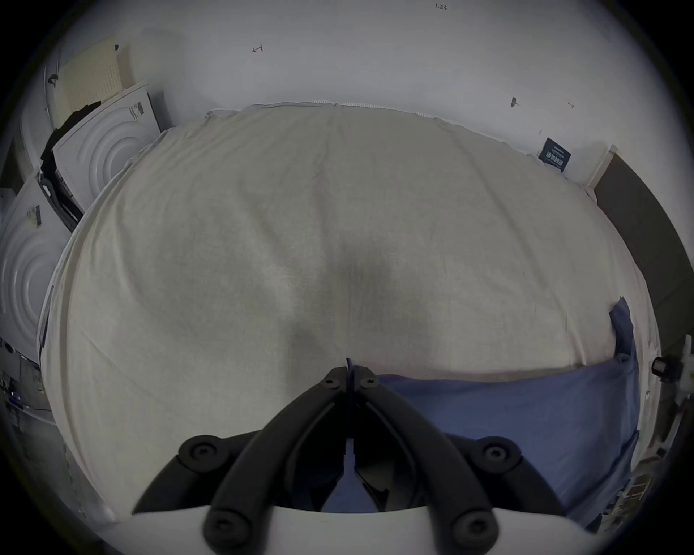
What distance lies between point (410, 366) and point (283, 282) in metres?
0.121

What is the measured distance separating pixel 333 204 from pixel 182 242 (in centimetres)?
18.3

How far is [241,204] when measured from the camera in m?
0.218

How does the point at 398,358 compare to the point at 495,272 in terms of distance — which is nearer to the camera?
the point at 398,358

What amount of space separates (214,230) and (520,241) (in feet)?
1.246

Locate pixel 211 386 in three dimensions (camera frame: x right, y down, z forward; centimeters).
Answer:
(-10.5, 8.3, 12.2)

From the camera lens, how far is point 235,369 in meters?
0.131

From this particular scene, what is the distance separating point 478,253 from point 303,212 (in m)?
0.194

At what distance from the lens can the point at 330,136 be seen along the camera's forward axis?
328 millimetres

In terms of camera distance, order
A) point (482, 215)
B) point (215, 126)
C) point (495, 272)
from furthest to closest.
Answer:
point (215, 126)
point (482, 215)
point (495, 272)

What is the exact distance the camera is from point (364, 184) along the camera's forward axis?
241mm

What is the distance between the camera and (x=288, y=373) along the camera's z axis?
13.3cm

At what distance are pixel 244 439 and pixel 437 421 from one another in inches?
5.07

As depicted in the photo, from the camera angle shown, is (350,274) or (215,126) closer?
(350,274)

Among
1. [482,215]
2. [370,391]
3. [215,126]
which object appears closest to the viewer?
[370,391]

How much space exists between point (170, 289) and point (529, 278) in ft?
1.290

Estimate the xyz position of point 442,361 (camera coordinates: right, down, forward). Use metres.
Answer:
(0.073, 0.064, 0.139)

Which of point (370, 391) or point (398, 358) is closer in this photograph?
point (370, 391)

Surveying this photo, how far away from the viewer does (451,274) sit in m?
0.178

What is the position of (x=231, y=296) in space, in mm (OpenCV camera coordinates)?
(-100, 15, 160)

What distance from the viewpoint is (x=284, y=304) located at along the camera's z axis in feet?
0.520

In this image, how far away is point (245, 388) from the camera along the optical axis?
0.410 feet

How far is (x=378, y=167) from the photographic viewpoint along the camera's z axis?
0.267 m
